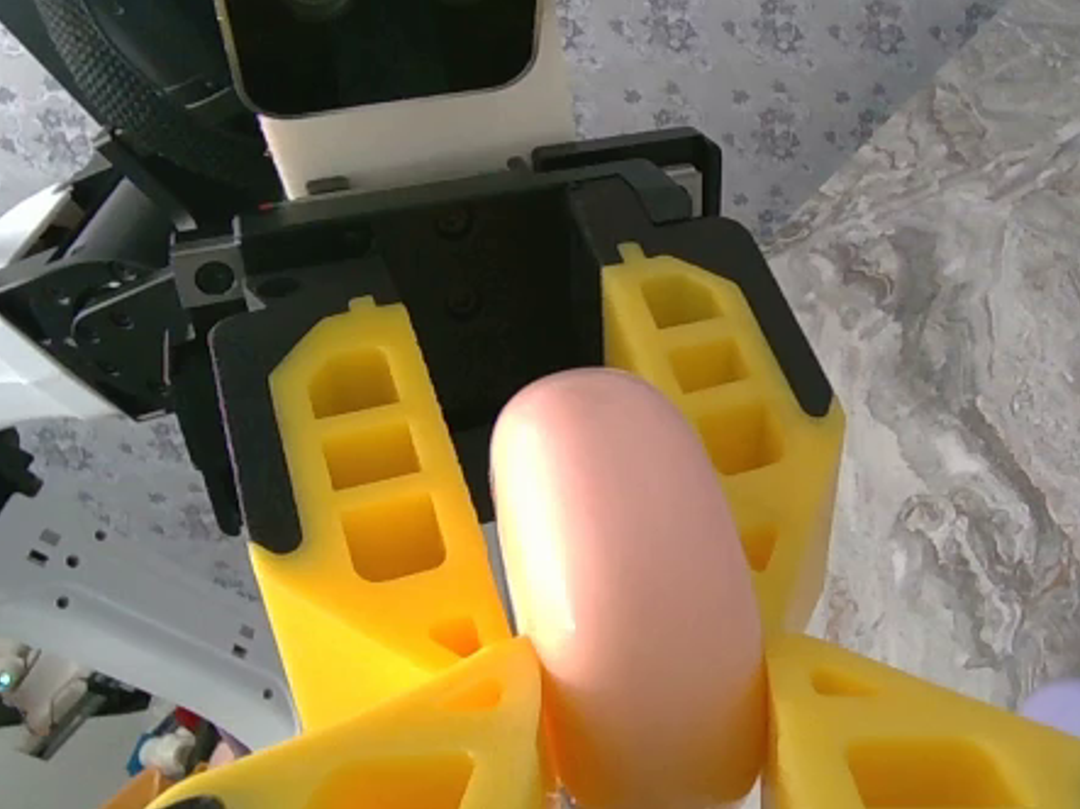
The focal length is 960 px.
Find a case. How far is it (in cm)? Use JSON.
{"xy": [625, 571], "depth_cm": 7.7}
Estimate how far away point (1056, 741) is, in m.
0.069
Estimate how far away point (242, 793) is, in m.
0.065
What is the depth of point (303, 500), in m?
0.109
